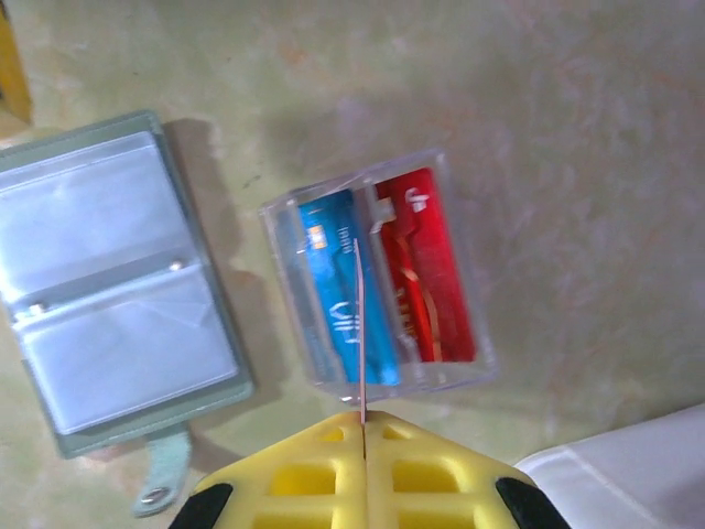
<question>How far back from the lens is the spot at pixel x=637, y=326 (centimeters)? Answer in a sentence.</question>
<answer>Along the camera's viewing axis, the spot at pixel x=637, y=326 is 26.6 centimeters out.</answer>
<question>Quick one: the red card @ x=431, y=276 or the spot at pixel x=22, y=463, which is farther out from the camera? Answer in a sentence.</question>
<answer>For the spot at pixel x=22, y=463 versus the red card @ x=431, y=276, the deeper object is the spot at pixel x=22, y=463.</answer>
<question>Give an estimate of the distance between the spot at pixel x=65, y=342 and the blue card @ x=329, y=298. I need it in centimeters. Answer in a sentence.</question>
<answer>Going straight from the spot at pixel x=65, y=342 to the blue card @ x=329, y=298 covers 13.7 centimeters.</answer>
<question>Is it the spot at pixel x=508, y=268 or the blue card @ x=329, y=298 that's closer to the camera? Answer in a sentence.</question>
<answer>Of the blue card @ x=329, y=298 and the spot at pixel x=508, y=268, the one nearer the lens is the blue card @ x=329, y=298.</answer>
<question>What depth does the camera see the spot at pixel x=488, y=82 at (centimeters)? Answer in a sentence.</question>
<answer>In camera coordinates, the spot at pixel x=488, y=82 has a depth of 24.4 centimeters.</answer>
